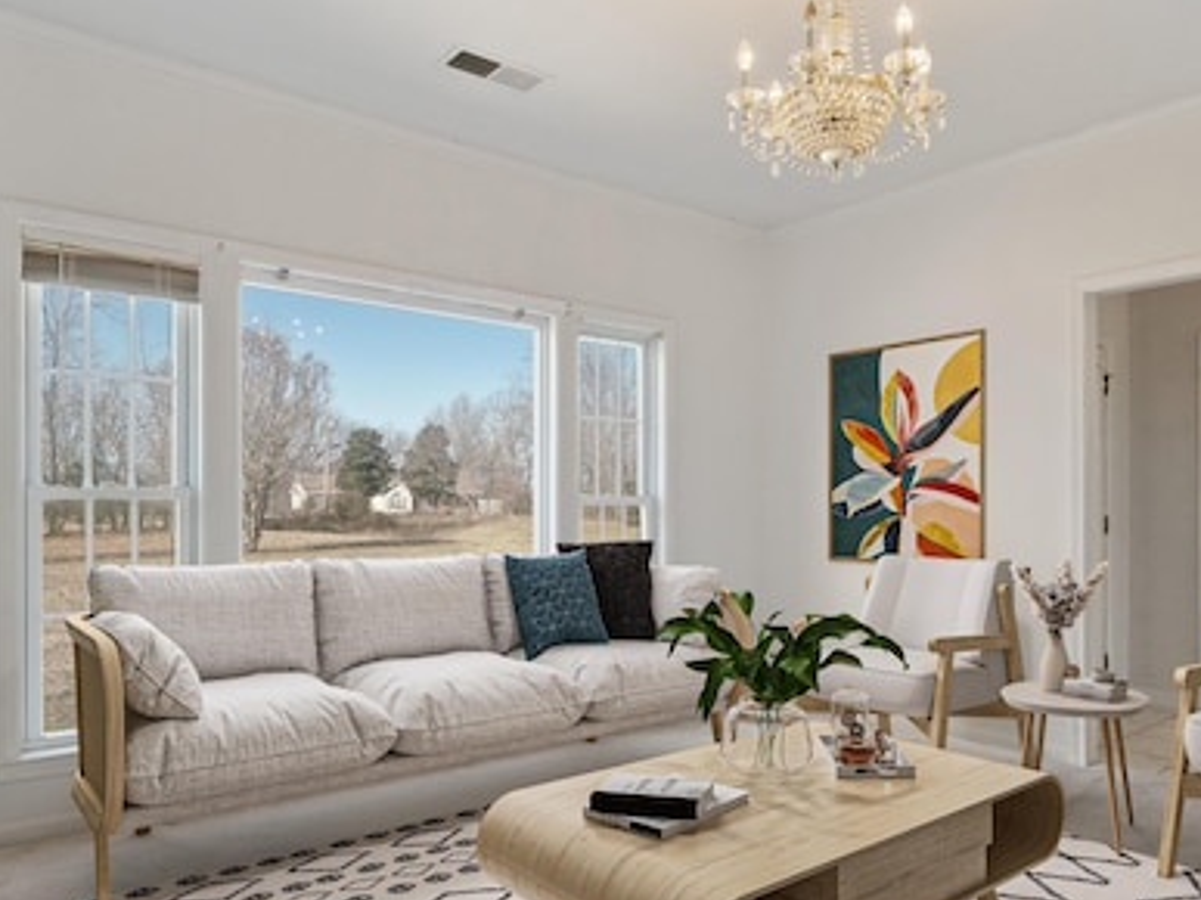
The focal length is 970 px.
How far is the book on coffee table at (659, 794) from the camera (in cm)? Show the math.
Opposite edges: (591, 791), (714, 802)
True size ≈ 26.2 cm
Apparent size = √((714 - 591)² + (802 - 791)²) = 123 px
Depth = focal length × true size / apparent size = 970 × 26.2 / 123 = 206.6 cm
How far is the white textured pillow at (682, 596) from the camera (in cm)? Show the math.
Opposite edges: (652, 582), (724, 582)
True size ≈ 31.8 cm
Apparent size = 724 - 652 = 72 px
Depth = focal length × true size / apparent size = 970 × 31.8 / 72 = 428.4 cm
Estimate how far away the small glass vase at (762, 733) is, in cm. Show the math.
Opposite edges: (720, 739), (814, 739)
True size ≈ 23.5 cm
Apparent size = 814 - 720 = 94 px
Depth = focal length × true size / apparent size = 970 × 23.5 / 94 = 242.5 cm
